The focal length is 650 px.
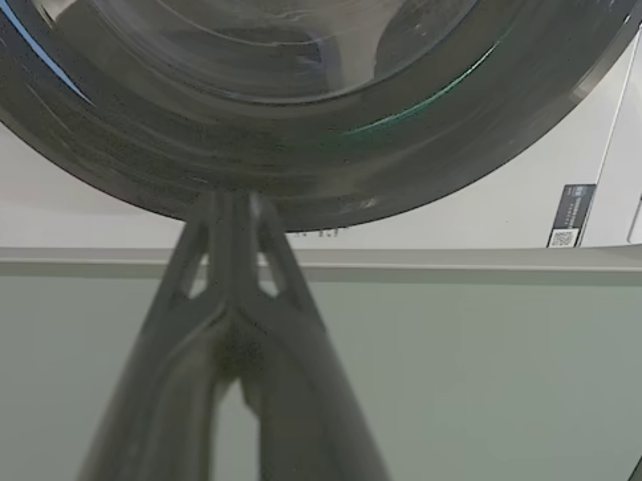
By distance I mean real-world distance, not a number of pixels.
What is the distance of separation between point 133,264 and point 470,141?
0.318 meters

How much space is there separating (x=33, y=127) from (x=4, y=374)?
0.363m

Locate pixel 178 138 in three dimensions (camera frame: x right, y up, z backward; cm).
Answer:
(-10.1, 7.2, -45.4)

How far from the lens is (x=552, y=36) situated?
0.416 metres

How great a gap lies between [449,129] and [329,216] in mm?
107

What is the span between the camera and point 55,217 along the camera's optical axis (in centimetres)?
53.2

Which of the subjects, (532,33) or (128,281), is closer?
(532,33)

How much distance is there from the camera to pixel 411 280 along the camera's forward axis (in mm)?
579

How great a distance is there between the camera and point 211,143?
45.9 cm

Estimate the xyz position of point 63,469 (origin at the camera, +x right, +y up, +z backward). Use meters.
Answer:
(-0.312, -0.276, -0.808)

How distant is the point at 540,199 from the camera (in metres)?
0.528

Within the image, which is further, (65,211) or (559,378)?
(559,378)

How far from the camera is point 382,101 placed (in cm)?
46.1

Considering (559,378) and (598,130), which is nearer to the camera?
(598,130)

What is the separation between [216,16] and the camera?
43.4 cm

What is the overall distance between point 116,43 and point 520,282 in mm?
389

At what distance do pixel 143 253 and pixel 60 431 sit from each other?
30.3 centimetres

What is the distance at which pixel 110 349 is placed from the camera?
649mm

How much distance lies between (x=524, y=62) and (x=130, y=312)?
40.2cm

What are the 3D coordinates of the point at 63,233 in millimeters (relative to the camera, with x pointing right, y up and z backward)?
(-220, 5, -544)

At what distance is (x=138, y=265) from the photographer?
0.590 m
